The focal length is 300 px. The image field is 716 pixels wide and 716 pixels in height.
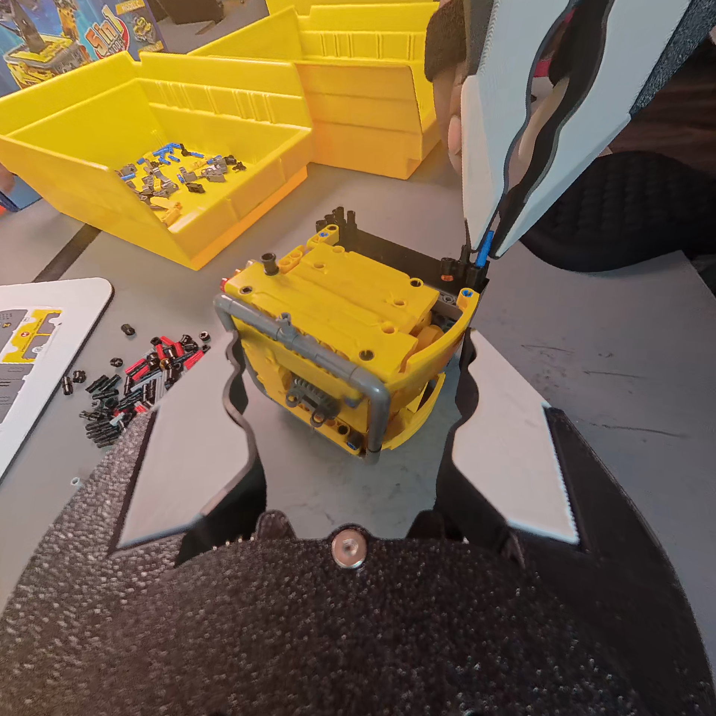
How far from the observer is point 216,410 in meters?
0.086

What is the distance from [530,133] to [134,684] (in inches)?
9.05

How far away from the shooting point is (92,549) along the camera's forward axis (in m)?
0.055

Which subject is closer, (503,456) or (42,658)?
(42,658)

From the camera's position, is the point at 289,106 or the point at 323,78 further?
the point at 289,106

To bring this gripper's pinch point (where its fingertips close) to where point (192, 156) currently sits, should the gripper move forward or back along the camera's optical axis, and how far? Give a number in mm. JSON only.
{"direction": "forward", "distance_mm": 277}

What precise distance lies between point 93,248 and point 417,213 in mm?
360

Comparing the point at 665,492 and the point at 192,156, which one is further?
the point at 192,156

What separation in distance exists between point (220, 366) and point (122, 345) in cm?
21.3

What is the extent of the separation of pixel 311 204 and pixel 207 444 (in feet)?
1.088

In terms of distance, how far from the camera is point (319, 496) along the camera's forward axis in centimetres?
17.6

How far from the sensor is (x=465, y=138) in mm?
124

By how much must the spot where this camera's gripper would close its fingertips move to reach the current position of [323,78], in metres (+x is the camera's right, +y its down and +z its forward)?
(-0.034, -0.260, 0.143)

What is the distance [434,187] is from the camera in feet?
1.101

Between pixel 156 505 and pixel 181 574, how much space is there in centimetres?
1.9

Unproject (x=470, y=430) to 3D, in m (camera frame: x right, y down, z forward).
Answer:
(0.030, 0.019, 0.080)

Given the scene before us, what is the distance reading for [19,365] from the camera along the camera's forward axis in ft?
0.794

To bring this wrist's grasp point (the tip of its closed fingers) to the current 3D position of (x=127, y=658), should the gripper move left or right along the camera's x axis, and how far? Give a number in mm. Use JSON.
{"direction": "left", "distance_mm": 31}

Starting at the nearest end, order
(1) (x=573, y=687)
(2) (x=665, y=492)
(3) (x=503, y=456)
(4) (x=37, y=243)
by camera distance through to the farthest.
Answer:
(1) (x=573, y=687)
(3) (x=503, y=456)
(2) (x=665, y=492)
(4) (x=37, y=243)

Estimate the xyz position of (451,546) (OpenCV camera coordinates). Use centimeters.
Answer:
(1.6, 3.3, 5.2)

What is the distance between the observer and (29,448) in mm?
209

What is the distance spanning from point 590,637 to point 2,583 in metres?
0.274

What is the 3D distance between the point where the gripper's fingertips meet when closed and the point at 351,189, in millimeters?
268

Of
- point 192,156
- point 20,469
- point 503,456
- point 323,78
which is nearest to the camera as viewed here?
point 503,456

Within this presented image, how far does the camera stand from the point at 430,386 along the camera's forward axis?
0.172 m

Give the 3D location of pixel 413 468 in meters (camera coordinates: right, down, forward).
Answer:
(0.033, 0.066, 0.179)

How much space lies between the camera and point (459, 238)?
0.285m
